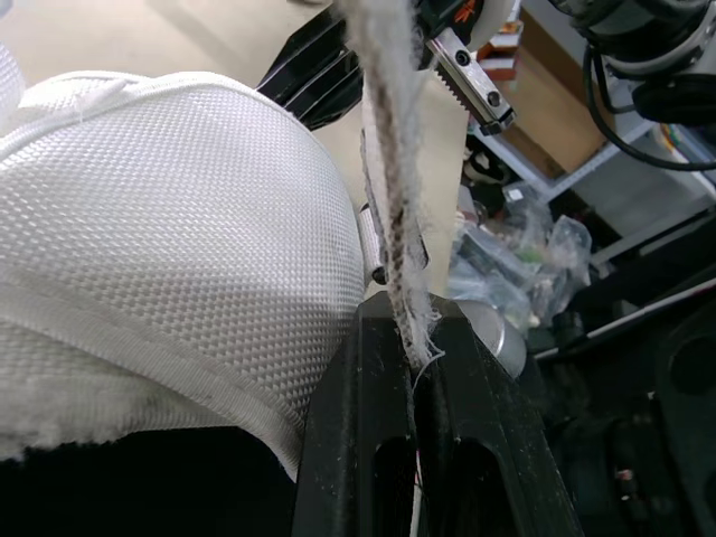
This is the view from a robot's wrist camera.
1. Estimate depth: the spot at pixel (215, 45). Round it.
approximately 21 centimeters
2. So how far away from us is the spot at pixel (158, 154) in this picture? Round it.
approximately 8 centimeters
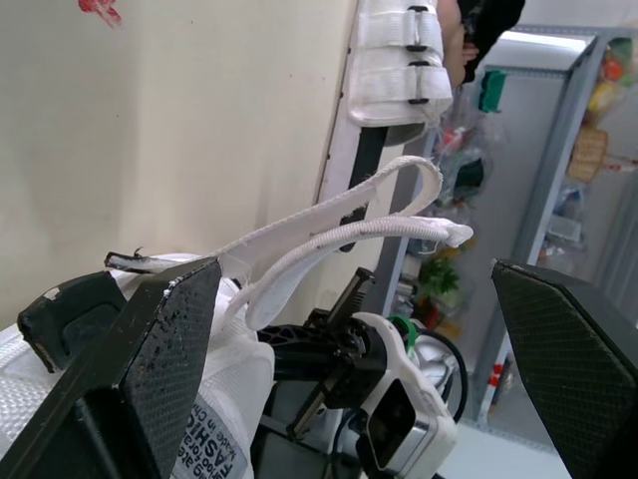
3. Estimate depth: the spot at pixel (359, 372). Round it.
approximately 23 centimeters
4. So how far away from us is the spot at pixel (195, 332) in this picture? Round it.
approximately 9 centimeters
